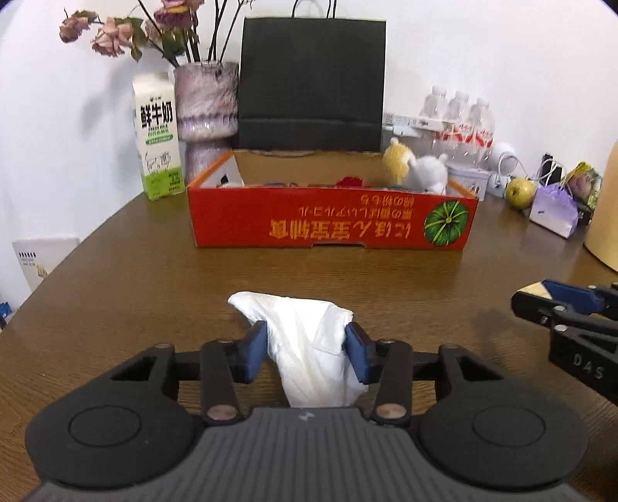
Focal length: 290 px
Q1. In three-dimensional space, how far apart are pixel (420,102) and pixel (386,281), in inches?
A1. ~19.3 inches

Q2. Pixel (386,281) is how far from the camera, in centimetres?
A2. ~26.7 centimetres

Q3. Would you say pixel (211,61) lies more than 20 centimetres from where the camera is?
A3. yes

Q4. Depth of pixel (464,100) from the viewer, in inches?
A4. ~20.0 inches

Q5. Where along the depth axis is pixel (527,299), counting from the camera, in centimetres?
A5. ~15.1 centimetres

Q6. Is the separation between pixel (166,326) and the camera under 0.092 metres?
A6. no

